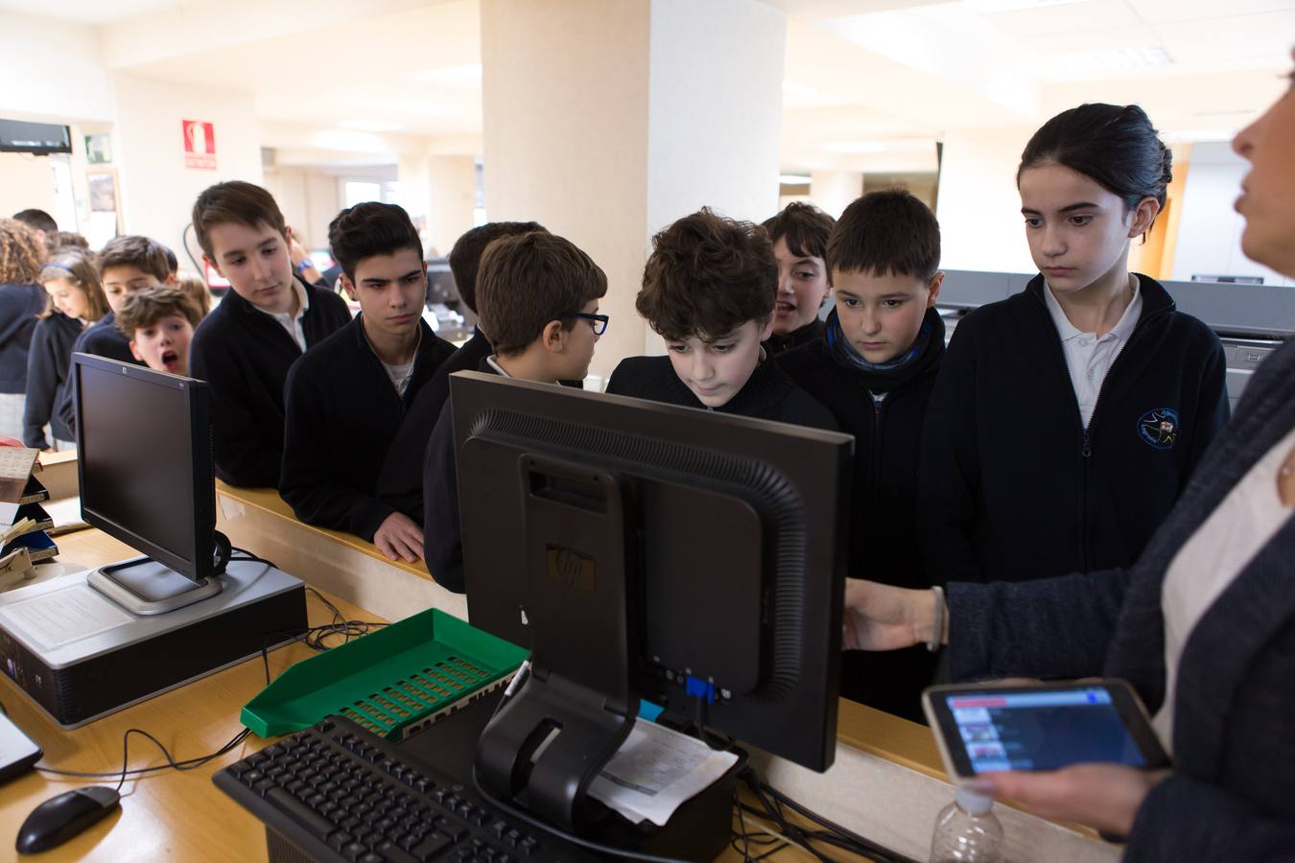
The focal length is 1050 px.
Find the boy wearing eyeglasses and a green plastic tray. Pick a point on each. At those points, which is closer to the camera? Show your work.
Boy wearing eyeglasses: at (524, 348), depth ~ 152.9 cm
Green plastic tray: at (388, 678), depth ~ 136.2 cm
Compare the depths: 136.2 < 152.9
Answer: green plastic tray
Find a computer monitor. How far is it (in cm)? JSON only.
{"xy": [647, 574], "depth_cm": 99.0}
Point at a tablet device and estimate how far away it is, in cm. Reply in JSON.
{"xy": [1039, 727], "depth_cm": 88.8}
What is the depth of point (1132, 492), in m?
1.51
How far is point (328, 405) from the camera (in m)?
1.88
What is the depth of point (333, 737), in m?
1.16
